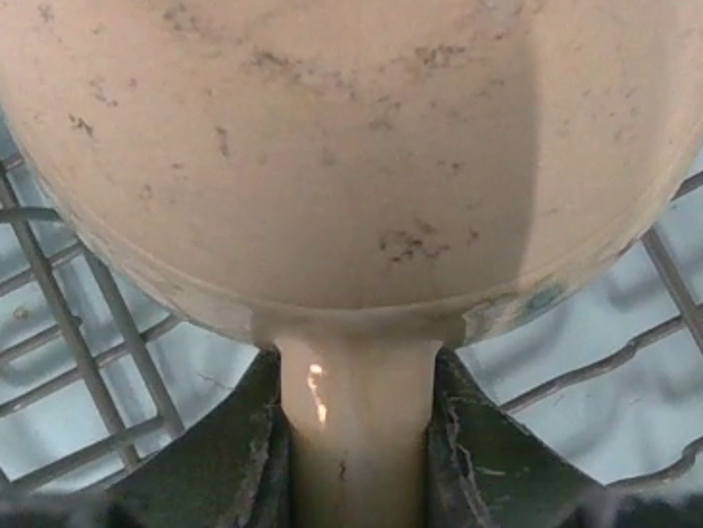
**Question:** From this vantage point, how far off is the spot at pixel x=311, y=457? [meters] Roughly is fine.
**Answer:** Approx. 0.09 m

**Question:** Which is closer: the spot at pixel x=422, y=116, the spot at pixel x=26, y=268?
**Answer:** The spot at pixel x=422, y=116

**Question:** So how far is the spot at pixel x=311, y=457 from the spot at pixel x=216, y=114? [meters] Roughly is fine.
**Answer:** Approx. 0.04 m

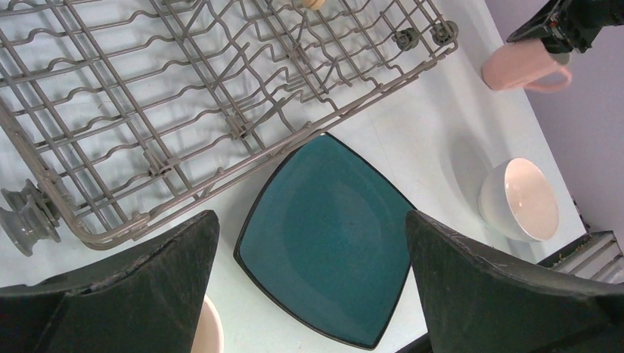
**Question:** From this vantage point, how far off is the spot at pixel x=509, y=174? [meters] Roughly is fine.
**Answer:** Approx. 0.47 m

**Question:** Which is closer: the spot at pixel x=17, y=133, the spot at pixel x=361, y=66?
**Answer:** The spot at pixel x=17, y=133

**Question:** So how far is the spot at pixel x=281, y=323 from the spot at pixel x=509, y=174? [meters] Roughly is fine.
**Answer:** Approx. 0.39 m

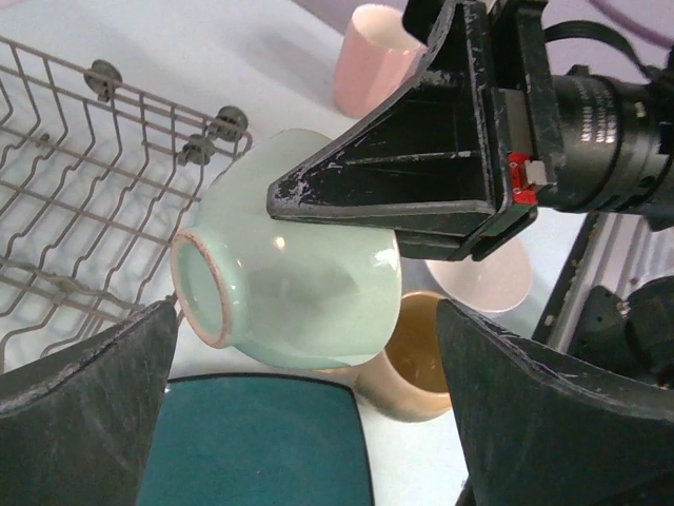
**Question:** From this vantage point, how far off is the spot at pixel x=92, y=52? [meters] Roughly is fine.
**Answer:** Approx. 0.51 m

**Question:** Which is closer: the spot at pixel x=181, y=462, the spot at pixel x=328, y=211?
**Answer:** The spot at pixel x=328, y=211

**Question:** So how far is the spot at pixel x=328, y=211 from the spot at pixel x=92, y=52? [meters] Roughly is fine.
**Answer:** Approx. 0.50 m

